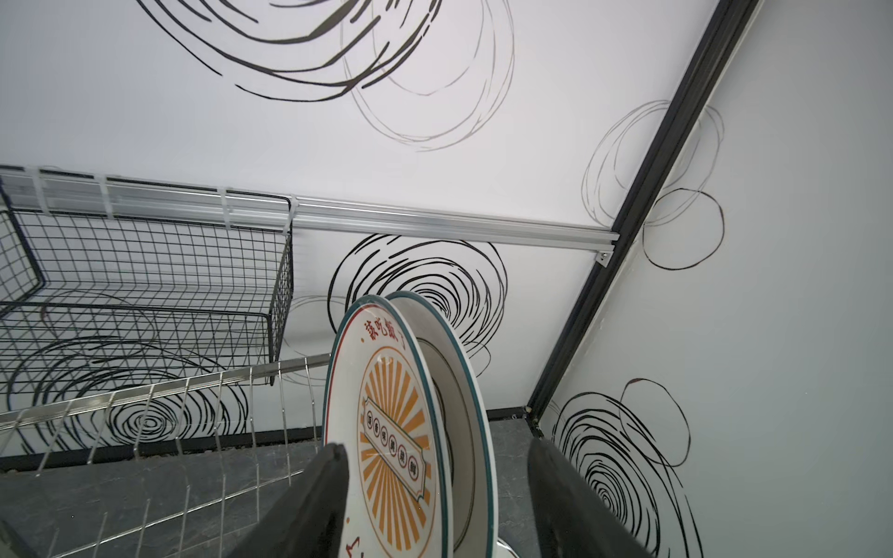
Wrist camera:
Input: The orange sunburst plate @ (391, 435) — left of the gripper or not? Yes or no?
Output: Yes
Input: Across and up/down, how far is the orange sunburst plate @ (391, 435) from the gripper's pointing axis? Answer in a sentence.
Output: It's 1.1 inches left and 3.8 inches down in the gripper's frame.
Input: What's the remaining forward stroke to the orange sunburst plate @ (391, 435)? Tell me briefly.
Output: 3.2 inches.
